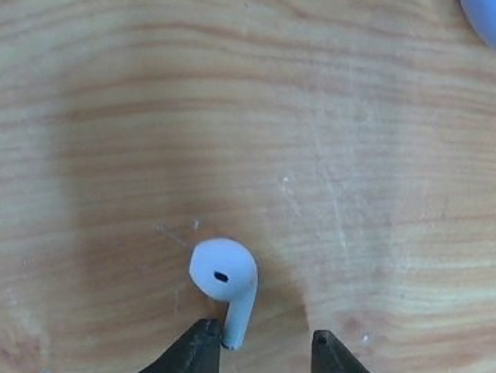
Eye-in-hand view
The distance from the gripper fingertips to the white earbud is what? 0.9 in.
